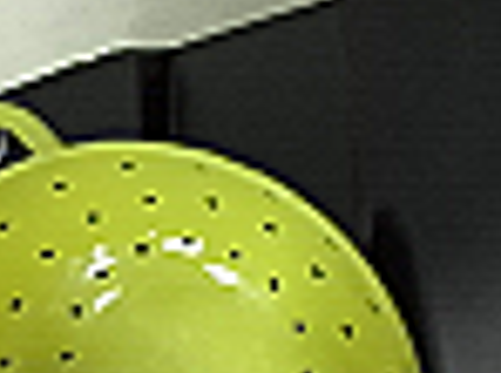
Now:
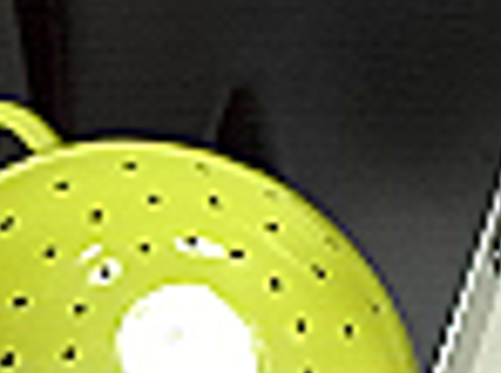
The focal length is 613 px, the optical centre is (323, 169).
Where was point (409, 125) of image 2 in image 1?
out of view
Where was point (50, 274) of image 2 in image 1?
moved
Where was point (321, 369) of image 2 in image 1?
moved
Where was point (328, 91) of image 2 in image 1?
[483, 222]
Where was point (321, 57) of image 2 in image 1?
[477, 185]
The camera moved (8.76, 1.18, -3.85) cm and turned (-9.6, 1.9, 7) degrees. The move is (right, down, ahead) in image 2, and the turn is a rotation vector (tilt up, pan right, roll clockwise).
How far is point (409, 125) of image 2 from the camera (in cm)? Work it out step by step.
Match in image 1: out of view, so can't triangulate
Estimated depth ≈ 42.4 cm
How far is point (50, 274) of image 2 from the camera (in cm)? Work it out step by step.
Match in image 1: it moved, so can't triangulate
Estimated depth ≈ 15.0 cm
